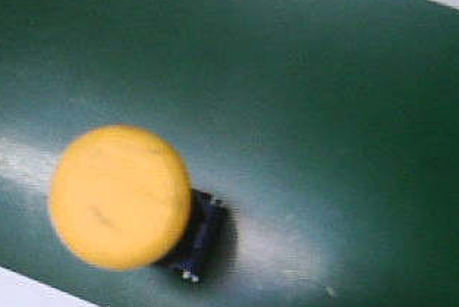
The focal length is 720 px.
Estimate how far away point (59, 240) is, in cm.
26.5
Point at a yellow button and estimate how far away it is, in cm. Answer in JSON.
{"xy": [122, 190], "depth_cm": 18.7}
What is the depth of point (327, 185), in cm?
25.8
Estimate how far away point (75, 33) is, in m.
0.270
